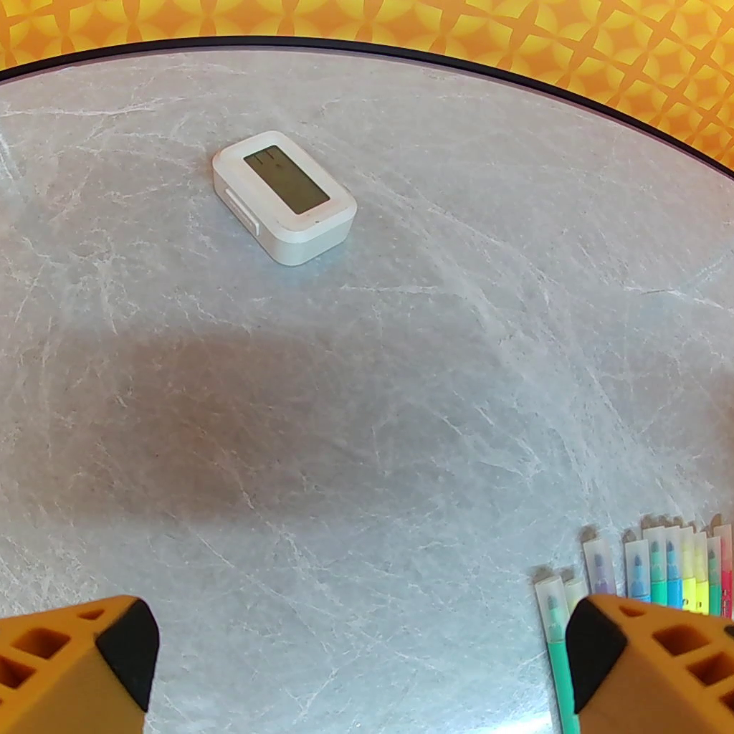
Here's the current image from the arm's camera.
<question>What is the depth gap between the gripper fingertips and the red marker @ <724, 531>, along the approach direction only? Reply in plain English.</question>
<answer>The axial distance from the jaws to the red marker @ <724, 531> is 11 centimeters.</answer>
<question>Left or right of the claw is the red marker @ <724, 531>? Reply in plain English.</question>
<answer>Measured against the claw, the red marker @ <724, 531> lies right.</answer>
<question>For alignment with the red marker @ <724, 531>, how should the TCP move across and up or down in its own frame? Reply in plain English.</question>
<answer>Aligning the claw with the red marker @ <724, 531> in the gripper's frame takes 29 centimeters to the right and 13 centimeters down.</answer>
